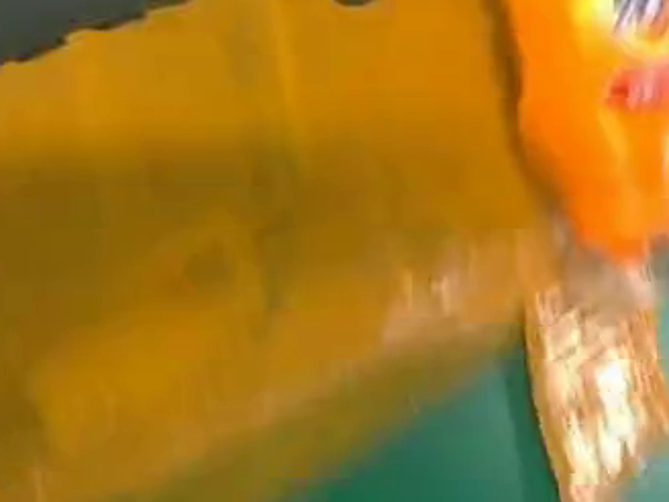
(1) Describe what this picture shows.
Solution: A blurry close-up shows a large yellow-brown item, a bright orange item with white and red markings, and a shiny, crinkled, gold-colored piece over a green surface.
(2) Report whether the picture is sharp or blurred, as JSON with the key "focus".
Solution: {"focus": "blurred"}
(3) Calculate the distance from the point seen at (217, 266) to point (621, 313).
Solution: 10.1 in
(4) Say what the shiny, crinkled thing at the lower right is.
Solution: It looks like a gold-colored piece of crinkled, reflective material, possibly part of a wrapper.
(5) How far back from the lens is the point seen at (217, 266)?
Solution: 11.6 in
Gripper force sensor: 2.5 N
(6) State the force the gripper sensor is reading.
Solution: The gripper force sensor reads 2.5 N.
